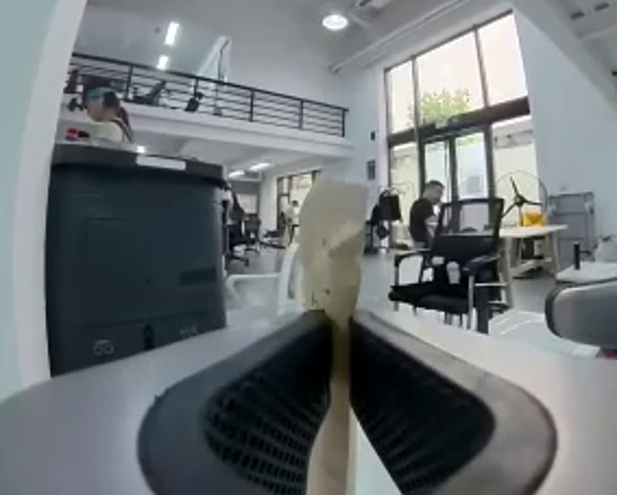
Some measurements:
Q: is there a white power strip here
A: no
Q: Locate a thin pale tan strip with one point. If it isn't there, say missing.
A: (336,264)
